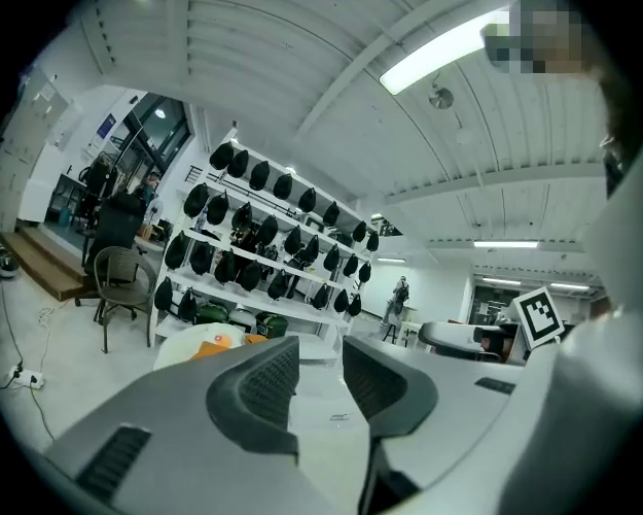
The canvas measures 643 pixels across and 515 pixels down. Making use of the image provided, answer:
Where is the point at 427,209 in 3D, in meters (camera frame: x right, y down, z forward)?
(1.948, -0.889, 2.477)

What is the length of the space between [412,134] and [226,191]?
2.052 metres

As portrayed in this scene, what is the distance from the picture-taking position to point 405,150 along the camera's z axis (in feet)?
5.406

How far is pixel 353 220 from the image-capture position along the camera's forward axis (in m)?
1.846

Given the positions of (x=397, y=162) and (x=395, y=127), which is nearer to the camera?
(x=395, y=127)

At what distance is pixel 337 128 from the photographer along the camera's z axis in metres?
1.675

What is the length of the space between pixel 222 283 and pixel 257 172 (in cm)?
92.7

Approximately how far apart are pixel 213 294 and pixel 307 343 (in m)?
1.156

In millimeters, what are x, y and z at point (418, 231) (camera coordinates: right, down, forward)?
(2259, -621, 3272)

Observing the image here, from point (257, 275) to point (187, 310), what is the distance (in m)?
0.603

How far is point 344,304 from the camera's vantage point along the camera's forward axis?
161.5 centimetres

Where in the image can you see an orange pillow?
[212,348]

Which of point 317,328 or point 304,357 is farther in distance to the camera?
point 317,328

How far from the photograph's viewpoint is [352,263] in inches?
65.20

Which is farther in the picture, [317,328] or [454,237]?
[454,237]

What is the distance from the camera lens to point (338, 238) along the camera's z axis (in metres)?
1.819

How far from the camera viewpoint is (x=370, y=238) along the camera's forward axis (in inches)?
73.08

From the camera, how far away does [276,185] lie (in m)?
1.248
